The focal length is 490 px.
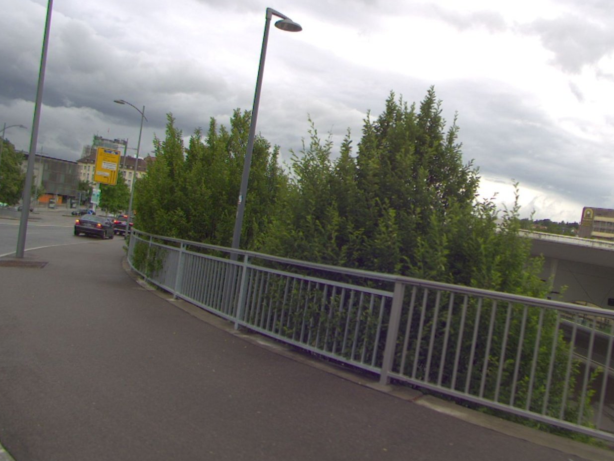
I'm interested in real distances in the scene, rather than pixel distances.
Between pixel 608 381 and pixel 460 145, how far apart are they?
2823 centimetres

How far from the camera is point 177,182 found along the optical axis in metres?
10.3

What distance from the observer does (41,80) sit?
13712mm

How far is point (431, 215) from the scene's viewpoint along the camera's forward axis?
5607mm

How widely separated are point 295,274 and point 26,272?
7824 millimetres

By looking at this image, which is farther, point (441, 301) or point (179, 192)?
point (179, 192)

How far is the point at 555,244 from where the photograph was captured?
70.4 feet

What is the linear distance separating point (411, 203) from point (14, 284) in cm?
720

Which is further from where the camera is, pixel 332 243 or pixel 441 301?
pixel 332 243

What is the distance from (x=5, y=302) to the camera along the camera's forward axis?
729cm

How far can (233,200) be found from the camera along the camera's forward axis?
10.2 metres

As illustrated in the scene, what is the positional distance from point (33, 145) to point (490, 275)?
12.7 m

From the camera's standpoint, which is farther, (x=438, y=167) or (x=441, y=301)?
(x=438, y=167)

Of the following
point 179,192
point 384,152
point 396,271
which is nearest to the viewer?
point 396,271

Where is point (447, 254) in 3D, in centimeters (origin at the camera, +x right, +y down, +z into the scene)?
(135, 22, 456)

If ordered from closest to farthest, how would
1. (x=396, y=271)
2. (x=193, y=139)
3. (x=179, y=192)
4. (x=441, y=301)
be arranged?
(x=441, y=301)
(x=396, y=271)
(x=179, y=192)
(x=193, y=139)

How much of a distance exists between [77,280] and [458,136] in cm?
785

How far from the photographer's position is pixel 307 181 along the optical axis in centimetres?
597

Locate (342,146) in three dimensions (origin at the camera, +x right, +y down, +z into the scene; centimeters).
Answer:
(44, -99, 599)

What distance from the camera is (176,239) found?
31.4ft

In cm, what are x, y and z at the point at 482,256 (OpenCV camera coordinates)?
(189, 26, 506)

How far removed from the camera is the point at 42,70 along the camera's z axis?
1369 centimetres

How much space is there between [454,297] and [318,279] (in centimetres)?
166
